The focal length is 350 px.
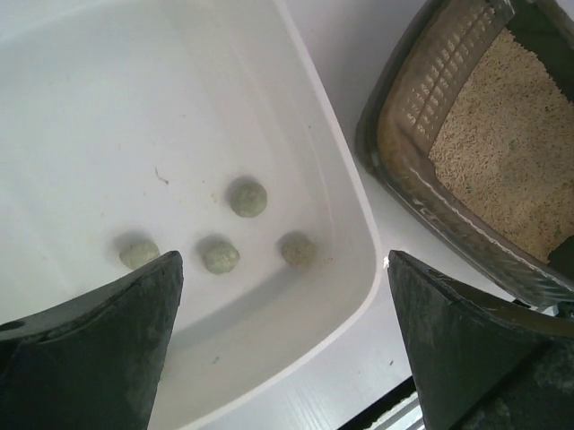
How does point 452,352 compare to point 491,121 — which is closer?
point 452,352

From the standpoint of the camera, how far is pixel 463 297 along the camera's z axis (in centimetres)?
9.1

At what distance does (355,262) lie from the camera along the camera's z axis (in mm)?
332

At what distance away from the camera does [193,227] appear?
0.33 metres

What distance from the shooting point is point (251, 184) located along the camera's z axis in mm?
332

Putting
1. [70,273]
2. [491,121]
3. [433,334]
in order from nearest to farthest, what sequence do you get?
[433,334] < [70,273] < [491,121]

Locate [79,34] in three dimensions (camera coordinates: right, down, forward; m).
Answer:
(-0.173, -0.149, 0.283)

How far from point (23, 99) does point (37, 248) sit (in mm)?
121

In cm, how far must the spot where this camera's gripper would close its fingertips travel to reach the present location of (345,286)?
19.9

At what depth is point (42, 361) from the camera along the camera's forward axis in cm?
6.5

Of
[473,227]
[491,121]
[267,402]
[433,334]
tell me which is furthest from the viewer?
[491,121]

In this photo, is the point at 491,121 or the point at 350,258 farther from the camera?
the point at 491,121

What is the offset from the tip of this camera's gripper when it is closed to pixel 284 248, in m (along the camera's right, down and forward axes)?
(-0.003, 0.015, 0.204)

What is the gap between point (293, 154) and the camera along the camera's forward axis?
345mm

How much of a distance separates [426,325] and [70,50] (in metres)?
0.33

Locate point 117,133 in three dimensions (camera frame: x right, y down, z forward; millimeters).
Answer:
(-149, -72, 300)

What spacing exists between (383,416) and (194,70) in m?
0.44

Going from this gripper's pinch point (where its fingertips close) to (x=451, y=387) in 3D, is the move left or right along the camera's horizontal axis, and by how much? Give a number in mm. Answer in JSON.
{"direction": "right", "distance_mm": 46}

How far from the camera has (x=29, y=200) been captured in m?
0.28

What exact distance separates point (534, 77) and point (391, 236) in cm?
26.1

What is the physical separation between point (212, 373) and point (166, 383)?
4.2 centimetres

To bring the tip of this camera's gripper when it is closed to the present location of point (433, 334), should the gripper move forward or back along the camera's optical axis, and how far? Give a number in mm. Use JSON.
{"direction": "back", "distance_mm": 46}

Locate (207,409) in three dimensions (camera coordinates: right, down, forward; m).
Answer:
(-0.066, 0.156, 0.278)

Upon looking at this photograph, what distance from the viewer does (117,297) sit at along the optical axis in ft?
0.31

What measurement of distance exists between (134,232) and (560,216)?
515 millimetres

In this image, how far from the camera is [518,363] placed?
6.5cm

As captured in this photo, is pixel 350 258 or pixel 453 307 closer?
pixel 453 307
